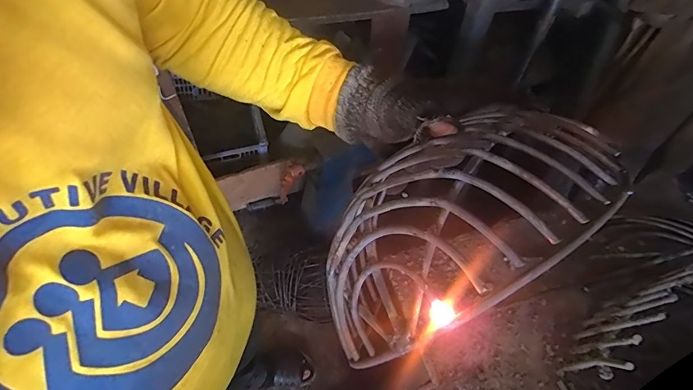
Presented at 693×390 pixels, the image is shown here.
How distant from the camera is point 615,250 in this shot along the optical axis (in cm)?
44.1

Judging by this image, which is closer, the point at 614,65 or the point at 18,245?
the point at 18,245

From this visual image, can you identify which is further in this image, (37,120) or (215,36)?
(215,36)

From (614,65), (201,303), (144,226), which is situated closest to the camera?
(144,226)

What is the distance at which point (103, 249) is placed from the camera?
0.769 ft

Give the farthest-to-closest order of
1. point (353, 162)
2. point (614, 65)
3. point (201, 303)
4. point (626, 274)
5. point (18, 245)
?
point (353, 162)
point (614, 65)
point (626, 274)
point (201, 303)
point (18, 245)

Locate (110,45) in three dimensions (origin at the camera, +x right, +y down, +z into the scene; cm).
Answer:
(-11.5, -7.2, 19.2)

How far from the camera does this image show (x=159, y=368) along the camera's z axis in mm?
257

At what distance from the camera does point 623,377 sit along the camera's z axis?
36.0 centimetres

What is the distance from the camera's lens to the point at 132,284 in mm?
244

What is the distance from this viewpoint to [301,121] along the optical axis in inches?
15.22

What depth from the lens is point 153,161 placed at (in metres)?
0.270

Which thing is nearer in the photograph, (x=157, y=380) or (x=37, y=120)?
(x=37, y=120)

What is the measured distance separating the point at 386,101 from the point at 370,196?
0.093m

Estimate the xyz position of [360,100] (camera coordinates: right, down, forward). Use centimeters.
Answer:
(1.2, -8.2, 34.6)

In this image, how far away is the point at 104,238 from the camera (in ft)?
0.766

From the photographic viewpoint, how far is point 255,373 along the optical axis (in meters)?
1.049

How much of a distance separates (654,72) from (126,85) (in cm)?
103.3

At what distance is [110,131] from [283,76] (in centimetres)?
18.0

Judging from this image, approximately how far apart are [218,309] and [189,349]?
0.112ft

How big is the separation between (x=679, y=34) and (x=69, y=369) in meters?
1.077

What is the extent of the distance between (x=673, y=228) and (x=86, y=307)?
1.894 ft

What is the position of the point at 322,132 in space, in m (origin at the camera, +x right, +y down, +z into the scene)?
(-0.078, -0.199, 1.266)
